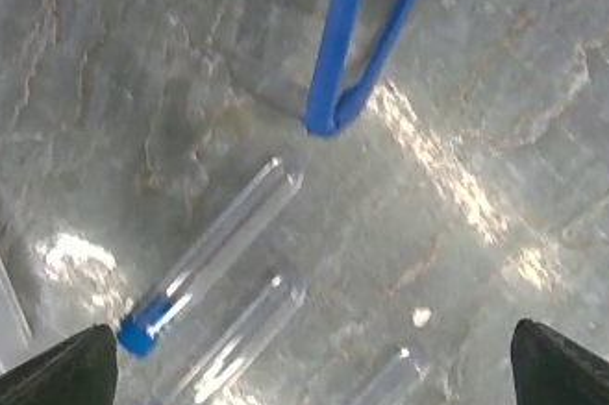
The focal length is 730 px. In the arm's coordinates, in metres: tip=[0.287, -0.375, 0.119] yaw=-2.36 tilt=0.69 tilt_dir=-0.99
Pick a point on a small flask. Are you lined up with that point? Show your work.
Small flask: pixel (223, 243)
Spot straight below the gripper: (267, 241)
Gap right in the image ≈ -0.016 m
Gap up in the image ≈ 0.001 m
Image right, in the arm's axes = (cos(yaw), sin(yaw)) = (cos(-2.36), sin(-2.36)) = (-0.710, -0.704)
Image up, in the arm's axes = (-sin(yaw), cos(yaw)) = (0.704, -0.710)
Move = gap right × image right + gap up × image up = -0.016 × (-0.710, -0.704) + 0.001 × (0.704, -0.710) = (0.012, 0.011) m
Goal = tip + move = (0.287, -0.375) + (0.012, 0.011) = (0.299, -0.364) m
Distance to move = √(0.012² + 0.011²) = 0.016 m
Lined up (within 0.02 m)? 0.016 < 0.02, so yes
